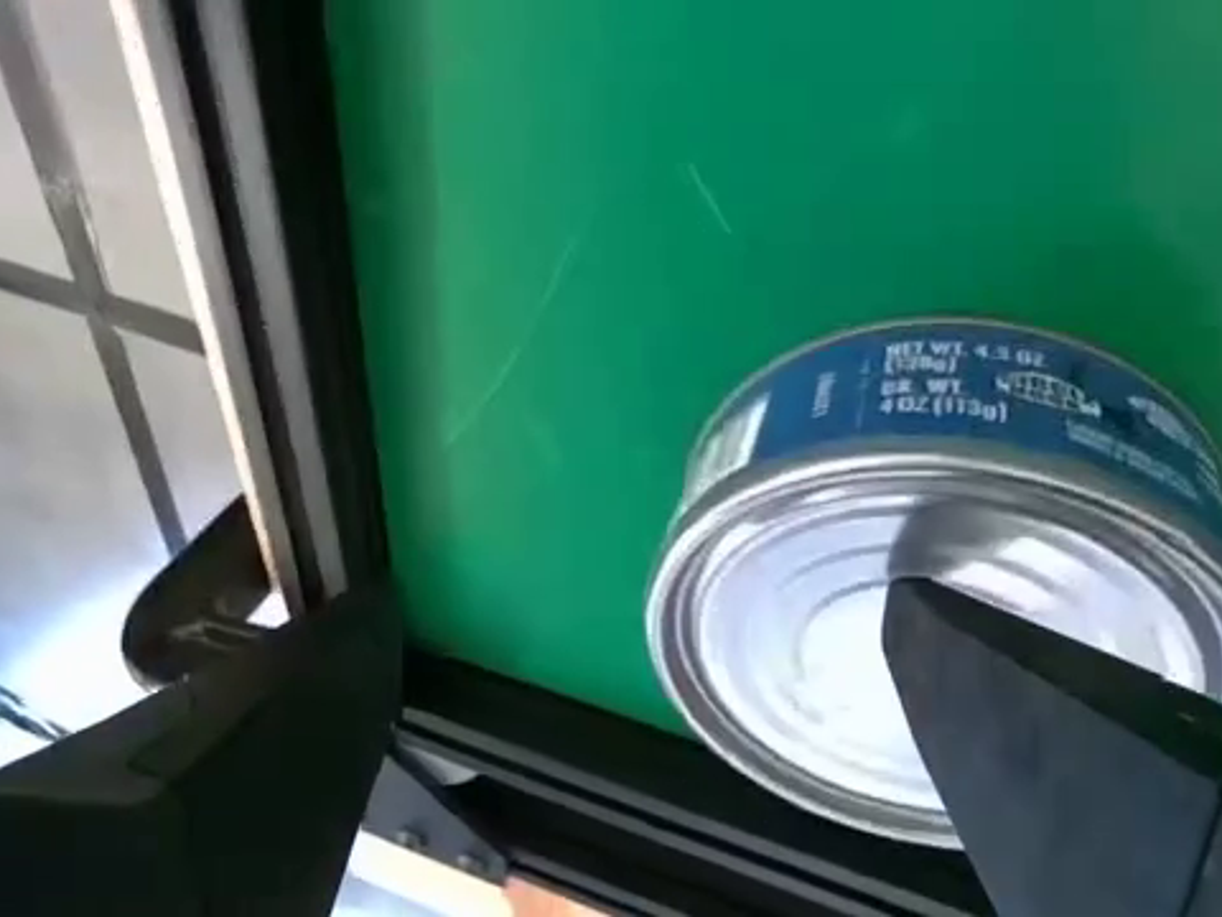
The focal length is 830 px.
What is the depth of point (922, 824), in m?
0.134
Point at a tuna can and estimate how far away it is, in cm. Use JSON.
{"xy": [953, 449], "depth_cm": 9.5}
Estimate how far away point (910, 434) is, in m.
0.098
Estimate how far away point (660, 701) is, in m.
0.191
